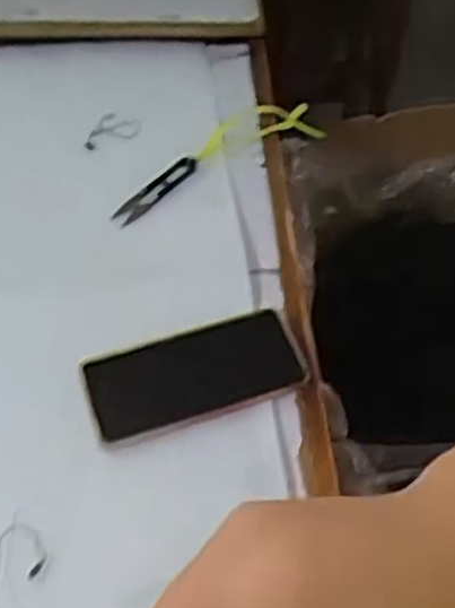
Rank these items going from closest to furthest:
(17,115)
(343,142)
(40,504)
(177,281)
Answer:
(40,504) → (177,281) → (17,115) → (343,142)

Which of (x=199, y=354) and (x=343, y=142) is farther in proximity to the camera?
(x=343, y=142)

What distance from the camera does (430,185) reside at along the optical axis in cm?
121.7

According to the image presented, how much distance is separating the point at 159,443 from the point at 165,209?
23.9 cm

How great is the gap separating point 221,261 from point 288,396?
159mm

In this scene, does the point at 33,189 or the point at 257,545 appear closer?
the point at 257,545

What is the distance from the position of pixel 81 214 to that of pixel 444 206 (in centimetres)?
66.4

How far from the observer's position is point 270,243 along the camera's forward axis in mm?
743

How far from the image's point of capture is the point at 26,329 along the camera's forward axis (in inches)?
28.84

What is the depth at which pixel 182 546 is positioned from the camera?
0.564 metres

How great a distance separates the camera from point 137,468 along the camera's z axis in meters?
0.593

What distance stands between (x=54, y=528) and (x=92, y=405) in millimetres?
94

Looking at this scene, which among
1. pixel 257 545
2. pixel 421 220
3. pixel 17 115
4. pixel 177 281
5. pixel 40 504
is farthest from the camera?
pixel 421 220

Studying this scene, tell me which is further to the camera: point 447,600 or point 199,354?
point 199,354

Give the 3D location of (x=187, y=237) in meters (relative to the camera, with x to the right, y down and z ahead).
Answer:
(-0.035, -0.060, 0.748)

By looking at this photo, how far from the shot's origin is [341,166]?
1170 mm

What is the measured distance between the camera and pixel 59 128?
83.3cm

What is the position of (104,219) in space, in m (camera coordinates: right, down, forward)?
(-0.113, -0.078, 0.765)

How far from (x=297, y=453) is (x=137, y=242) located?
255 millimetres

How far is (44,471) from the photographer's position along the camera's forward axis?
1.987 ft

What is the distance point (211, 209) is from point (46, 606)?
1.175ft

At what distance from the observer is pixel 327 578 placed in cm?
22.8

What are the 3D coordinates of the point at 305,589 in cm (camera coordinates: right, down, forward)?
(2.1, 7.5, 22.2)
